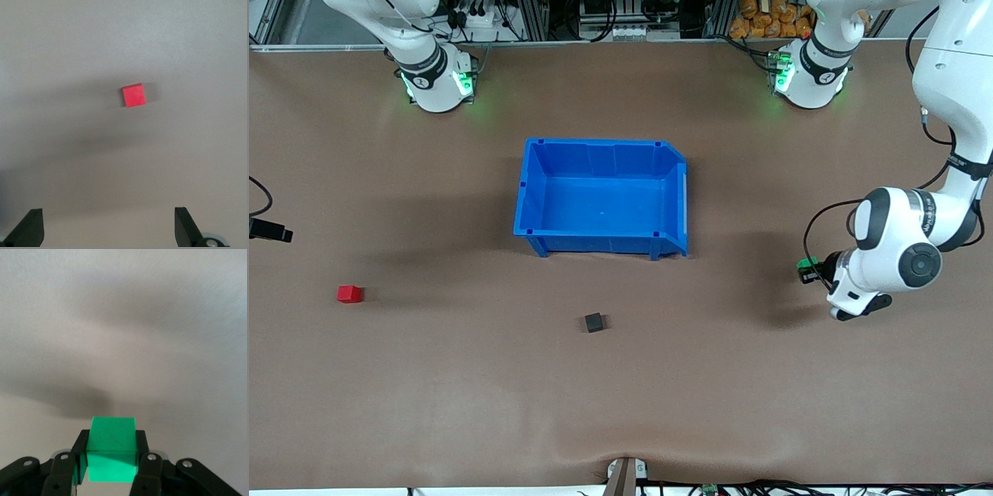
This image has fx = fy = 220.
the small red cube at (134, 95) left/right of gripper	right
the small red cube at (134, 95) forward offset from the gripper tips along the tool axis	25.0 cm
